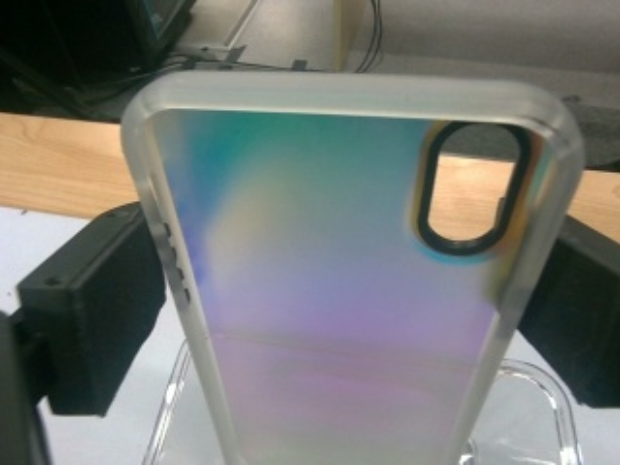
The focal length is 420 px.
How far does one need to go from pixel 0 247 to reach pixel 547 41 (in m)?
1.835

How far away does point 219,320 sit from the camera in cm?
9.4

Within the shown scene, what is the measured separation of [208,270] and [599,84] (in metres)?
1.715

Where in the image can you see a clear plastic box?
(543, 386)

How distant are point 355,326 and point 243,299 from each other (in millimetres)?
25

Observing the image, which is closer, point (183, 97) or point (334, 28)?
point (183, 97)

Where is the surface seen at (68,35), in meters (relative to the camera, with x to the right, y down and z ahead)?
(-0.707, -0.577, 1.203)

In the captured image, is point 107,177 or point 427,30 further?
point 427,30

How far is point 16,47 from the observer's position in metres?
1.169

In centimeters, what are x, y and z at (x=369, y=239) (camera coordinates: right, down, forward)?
(1.1, 0.1, 8.0)

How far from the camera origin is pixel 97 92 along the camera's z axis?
1350 mm

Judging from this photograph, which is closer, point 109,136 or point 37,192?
point 37,192

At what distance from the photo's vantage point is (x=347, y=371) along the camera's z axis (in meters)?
0.099

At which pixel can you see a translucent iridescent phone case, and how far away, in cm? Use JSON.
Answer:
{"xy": [322, 241], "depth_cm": 8.1}

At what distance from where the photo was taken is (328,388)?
0.337 ft

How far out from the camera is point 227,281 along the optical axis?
0.088 meters

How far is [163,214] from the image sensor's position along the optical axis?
8.0 cm

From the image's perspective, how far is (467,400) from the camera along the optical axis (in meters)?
0.099
